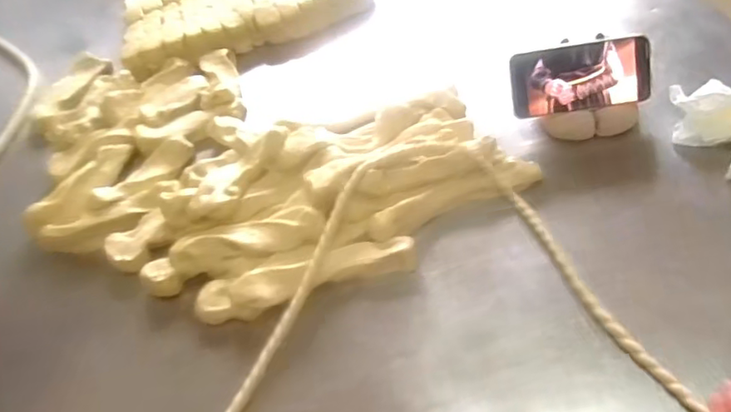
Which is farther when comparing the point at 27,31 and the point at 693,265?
the point at 27,31

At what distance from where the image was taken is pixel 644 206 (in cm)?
55.2

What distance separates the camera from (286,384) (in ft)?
1.604

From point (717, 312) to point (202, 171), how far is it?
528 mm

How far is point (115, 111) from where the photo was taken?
775 mm

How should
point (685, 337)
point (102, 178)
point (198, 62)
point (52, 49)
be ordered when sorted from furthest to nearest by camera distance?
point (52, 49), point (198, 62), point (102, 178), point (685, 337)

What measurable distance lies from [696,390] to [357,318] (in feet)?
0.948

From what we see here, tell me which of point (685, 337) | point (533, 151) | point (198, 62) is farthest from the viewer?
point (198, 62)

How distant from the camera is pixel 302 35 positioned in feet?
2.798

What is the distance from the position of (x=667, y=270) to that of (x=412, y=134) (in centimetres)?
30.0

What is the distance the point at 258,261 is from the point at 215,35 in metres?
0.391

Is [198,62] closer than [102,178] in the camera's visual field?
No

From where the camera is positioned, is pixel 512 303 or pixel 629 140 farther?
pixel 629 140

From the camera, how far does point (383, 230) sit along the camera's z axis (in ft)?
1.876

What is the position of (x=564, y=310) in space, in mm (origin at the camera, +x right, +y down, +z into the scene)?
(177, 93, 495)

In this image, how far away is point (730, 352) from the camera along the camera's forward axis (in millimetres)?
445

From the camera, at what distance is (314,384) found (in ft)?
1.594

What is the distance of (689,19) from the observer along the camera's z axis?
2.404ft

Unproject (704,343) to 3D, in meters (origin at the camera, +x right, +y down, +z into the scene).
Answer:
(0.287, 0.117, 0.455)

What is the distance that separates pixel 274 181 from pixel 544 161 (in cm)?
29.8

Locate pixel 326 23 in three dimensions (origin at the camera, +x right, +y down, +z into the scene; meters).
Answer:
(-0.052, -0.266, 0.854)

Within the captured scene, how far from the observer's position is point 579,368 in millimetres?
459

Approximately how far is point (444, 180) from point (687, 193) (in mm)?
250
